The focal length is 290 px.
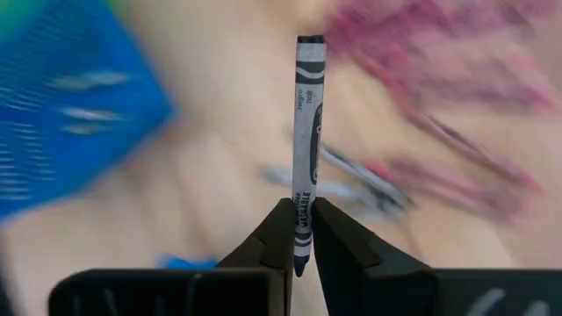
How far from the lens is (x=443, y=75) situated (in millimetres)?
181

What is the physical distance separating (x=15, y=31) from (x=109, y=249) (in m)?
0.17

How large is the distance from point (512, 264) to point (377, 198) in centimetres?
8.8

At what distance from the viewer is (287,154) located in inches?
8.09

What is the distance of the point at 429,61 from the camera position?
0.18 meters

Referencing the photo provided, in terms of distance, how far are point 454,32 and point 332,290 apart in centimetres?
18.3

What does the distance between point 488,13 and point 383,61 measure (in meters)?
0.07

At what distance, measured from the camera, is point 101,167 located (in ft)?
0.76

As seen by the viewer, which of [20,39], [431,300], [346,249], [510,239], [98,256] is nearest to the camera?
[431,300]

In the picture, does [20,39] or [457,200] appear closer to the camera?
[457,200]

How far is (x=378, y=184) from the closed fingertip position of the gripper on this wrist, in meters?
0.10

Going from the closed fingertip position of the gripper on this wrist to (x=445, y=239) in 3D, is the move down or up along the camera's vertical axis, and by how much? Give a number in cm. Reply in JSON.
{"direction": "down", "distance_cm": 3.2}

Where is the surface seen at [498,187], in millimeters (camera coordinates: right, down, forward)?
(136, 17, 175)

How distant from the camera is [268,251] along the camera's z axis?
2.52 inches

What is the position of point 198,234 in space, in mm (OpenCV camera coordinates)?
(-62, 57, 218)

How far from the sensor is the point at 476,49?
0.18m

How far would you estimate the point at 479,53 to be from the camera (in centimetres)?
18.0

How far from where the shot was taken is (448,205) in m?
0.18

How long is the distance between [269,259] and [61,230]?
26.8cm

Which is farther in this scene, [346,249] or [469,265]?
[469,265]

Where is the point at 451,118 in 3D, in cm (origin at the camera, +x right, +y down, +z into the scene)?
(11.1, -2.7, 18.2)

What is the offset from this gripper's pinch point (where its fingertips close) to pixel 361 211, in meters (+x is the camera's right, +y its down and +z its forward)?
(0.045, 0.016, 0.083)

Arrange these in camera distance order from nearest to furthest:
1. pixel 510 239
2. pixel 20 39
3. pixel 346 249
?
1. pixel 346 249
2. pixel 510 239
3. pixel 20 39

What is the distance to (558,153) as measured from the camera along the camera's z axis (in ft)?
0.55

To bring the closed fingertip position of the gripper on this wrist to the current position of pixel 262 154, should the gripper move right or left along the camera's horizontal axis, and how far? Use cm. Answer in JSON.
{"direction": "left", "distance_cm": 2.3}

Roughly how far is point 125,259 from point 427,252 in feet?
0.75
